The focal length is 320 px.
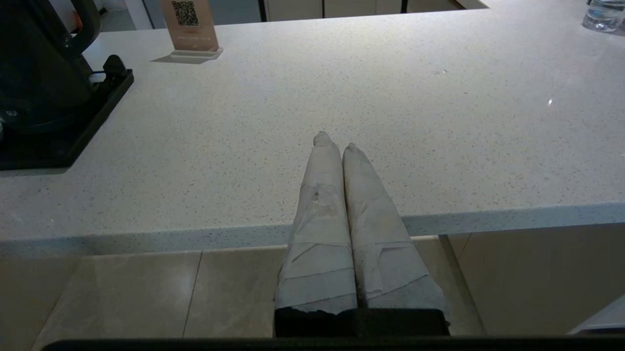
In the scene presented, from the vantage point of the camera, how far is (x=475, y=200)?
0.357 metres

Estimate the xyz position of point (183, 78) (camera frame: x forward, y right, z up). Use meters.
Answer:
(0.576, -0.237, 0.184)

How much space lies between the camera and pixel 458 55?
0.594 meters

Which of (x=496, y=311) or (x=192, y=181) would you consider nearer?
(x=192, y=181)

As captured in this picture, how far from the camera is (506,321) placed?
0.925 metres

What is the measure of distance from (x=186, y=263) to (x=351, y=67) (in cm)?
106.2

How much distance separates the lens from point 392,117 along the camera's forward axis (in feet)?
1.538

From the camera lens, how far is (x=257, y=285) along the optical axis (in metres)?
1.195

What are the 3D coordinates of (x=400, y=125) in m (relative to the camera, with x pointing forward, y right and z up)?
(0.455, 0.127, 0.077)

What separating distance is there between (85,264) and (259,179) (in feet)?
4.248

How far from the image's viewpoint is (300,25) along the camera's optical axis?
0.730 metres

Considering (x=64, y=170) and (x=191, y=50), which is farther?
(x=191, y=50)

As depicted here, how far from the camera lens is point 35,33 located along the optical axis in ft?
1.343

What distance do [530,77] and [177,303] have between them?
1.249 metres

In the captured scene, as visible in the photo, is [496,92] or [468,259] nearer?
[496,92]

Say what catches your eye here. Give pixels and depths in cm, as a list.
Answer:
- kettle [34, 64]: 41.7 cm

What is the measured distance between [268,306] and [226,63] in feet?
2.826

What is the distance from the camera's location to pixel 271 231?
1.130ft
